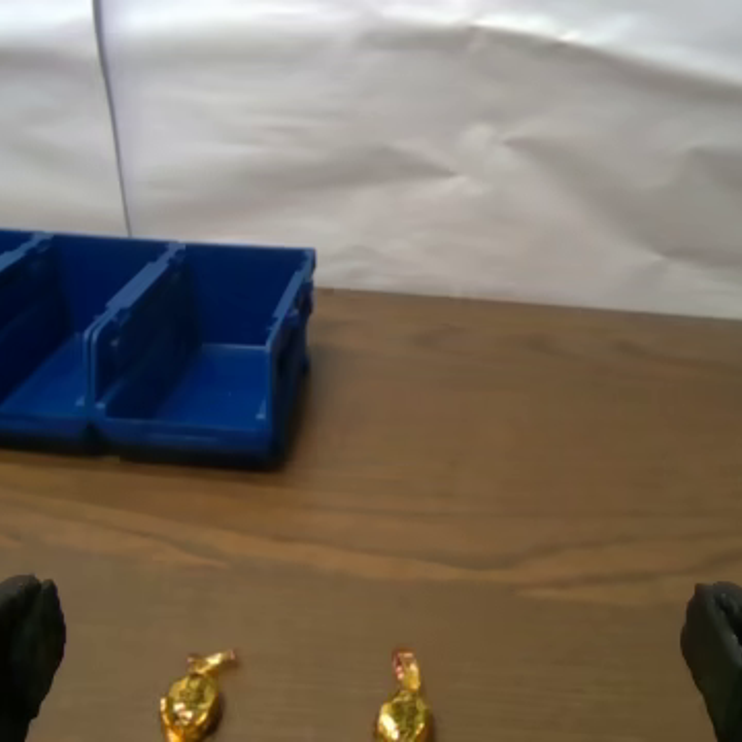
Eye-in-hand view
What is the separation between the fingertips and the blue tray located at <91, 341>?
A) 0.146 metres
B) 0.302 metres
B
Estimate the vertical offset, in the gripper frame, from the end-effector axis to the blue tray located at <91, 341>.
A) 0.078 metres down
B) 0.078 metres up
A
